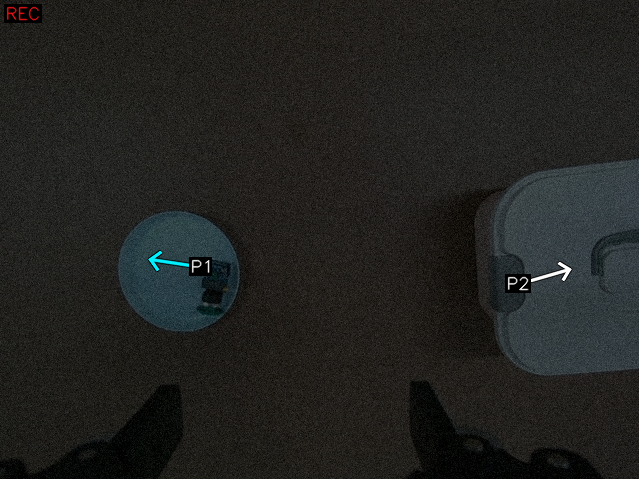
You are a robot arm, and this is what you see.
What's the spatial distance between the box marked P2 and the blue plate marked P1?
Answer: 56.4 centimetres
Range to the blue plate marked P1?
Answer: 59.2 centimetres
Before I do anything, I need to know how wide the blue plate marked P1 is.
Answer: 18.7 centimetres
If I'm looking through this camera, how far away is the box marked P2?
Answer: 42.8 centimetres
